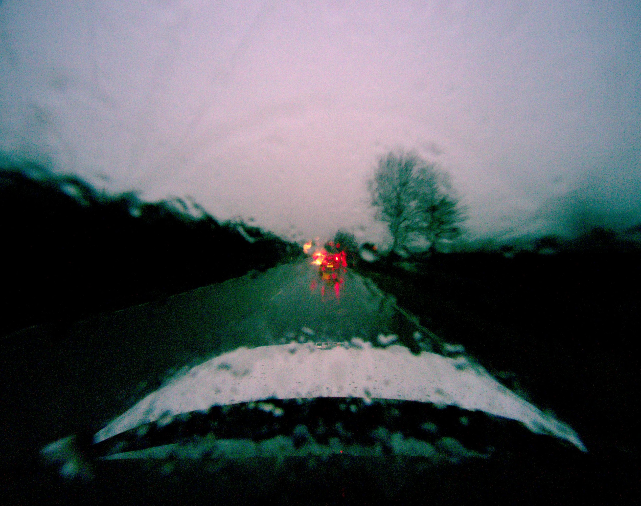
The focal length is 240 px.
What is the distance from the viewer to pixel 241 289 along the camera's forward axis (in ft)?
34.6

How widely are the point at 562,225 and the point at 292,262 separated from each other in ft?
136

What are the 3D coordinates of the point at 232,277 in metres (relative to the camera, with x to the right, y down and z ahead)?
(-6.14, 1.68, 15.90)

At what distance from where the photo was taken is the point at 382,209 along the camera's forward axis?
2252 cm

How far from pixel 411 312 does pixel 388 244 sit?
2269 cm

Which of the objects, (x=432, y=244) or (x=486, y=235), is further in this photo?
(x=432, y=244)

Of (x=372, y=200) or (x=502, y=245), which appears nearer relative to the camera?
(x=502, y=245)

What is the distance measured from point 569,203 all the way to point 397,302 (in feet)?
15.8

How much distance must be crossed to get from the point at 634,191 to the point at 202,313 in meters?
10.4

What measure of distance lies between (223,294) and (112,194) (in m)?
9.40

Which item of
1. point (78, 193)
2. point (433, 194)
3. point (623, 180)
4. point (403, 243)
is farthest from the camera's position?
point (403, 243)

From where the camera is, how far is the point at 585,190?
5755 millimetres

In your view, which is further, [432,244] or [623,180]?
[432,244]

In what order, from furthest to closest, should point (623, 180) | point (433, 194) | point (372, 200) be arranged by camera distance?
point (372, 200)
point (433, 194)
point (623, 180)

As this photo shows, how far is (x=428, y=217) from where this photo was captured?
692 inches

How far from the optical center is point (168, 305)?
24.8ft

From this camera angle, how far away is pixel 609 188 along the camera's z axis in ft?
18.1

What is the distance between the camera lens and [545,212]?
6.29 m

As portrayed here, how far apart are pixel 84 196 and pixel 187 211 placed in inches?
326

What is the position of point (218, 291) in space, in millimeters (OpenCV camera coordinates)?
(-4426, 1629, 10020)

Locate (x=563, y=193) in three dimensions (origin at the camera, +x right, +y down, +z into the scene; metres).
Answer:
(5.82, -1.39, 5.86)

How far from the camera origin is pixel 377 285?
11199mm

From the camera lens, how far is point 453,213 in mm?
16098
